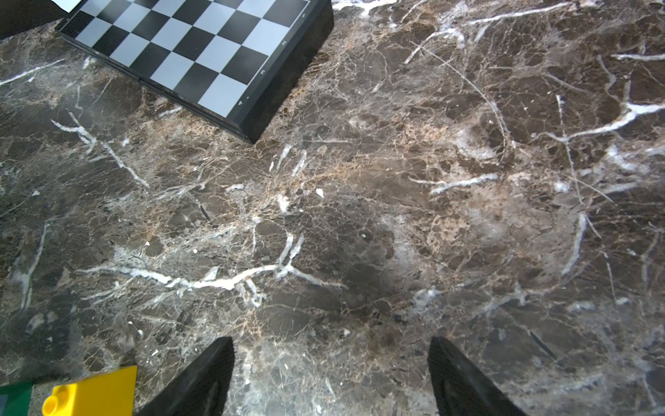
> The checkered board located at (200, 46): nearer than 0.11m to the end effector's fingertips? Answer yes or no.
No
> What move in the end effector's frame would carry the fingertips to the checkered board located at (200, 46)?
0.120m left, 0.119m up and 0.193m forward
